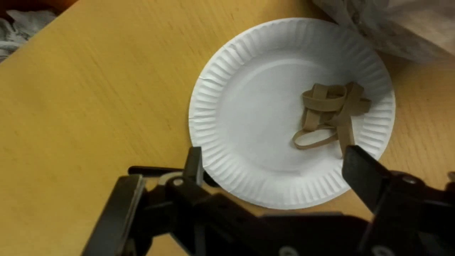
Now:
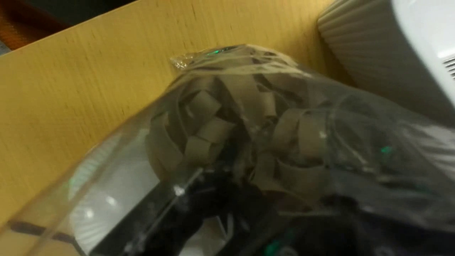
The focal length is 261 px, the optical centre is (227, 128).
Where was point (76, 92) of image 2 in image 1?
[180, 11]
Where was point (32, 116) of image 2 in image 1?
[137, 51]
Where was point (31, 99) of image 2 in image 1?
[134, 33]
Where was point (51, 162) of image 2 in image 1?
[163, 97]
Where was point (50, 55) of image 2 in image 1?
out of view
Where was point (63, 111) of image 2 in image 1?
[169, 37]
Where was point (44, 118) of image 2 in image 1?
[150, 50]
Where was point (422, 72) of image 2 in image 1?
out of view
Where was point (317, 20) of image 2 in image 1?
out of view
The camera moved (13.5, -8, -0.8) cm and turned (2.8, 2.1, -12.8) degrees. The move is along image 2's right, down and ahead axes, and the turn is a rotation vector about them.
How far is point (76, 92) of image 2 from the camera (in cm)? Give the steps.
In image 1: (180, 11)
Lens distortion: small
With the camera's turn undone = (180, 11) rotated by (-2.8, -2.1, 12.8) degrees = (197, 17)
Shift in x = 197 - 76 = 121 px
Pixels from centre = 197 - 227 = -30 px
Depth = (focal length × move right - pixels from centre × move ahead) / shift = (261 × 13.5 - (-30) × (-0.8)) / 121 = (3523.5 - 24) / 121 = 3499.5 / 121 = 28.9 cm
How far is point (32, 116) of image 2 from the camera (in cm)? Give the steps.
In image 1: (137, 51)
Lens distortion: small
With the camera's turn undone = (137, 51) rotated by (-2.8, -2.1, 12.8) degrees = (146, 45)
Shift in x = 146 - 32 = 114 px
Pixels from centre = 146 - 227 = -81 px
Depth = (focal length × move right - pixels from centre × move ahead) / shift = (261 × 13.5 - (-81) × (-0.8)) / 114 = (3523.5 - 64.8) / 114 = 3458.7 / 114 = 30.3 cm
